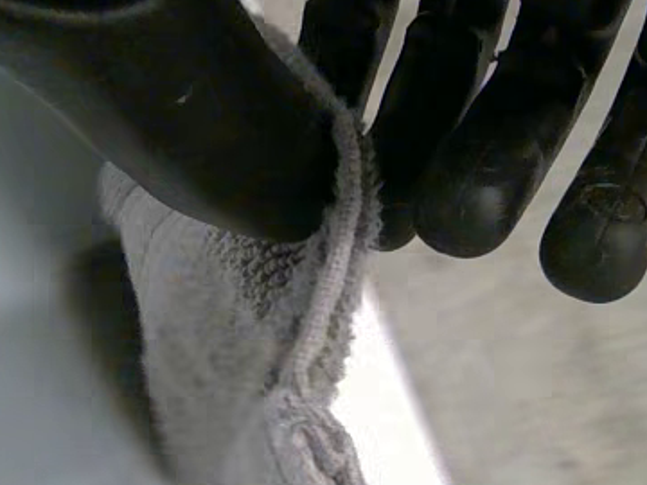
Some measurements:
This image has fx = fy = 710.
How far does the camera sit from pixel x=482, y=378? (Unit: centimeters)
58.3 cm

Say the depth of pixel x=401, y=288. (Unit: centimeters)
61.6 cm

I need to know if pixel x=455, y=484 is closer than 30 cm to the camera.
nope

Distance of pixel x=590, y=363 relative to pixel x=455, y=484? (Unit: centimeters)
15.9 cm

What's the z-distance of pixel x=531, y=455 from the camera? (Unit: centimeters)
56.6 cm

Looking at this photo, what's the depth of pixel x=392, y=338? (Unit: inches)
24.3 in

